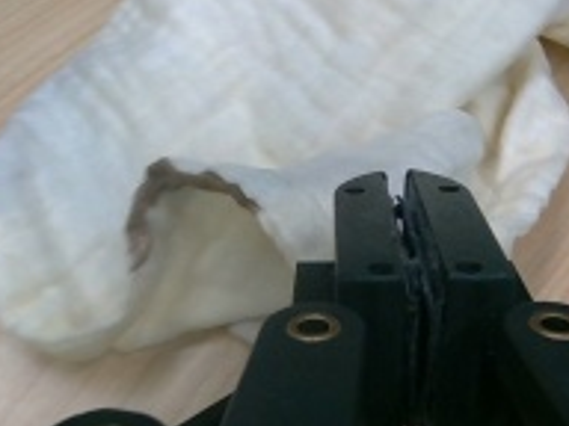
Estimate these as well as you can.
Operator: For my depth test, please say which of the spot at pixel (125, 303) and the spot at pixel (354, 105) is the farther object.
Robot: The spot at pixel (354, 105).
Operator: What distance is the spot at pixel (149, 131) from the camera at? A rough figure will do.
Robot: Around 18 centimetres.
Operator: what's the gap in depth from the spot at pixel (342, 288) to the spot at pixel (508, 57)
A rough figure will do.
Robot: Around 10 centimetres.
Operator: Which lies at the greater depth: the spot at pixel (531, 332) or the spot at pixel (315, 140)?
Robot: The spot at pixel (315, 140).
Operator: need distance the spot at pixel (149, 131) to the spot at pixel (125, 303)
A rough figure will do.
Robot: Around 5 centimetres.
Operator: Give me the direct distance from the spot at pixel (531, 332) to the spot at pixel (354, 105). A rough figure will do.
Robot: Around 12 centimetres.
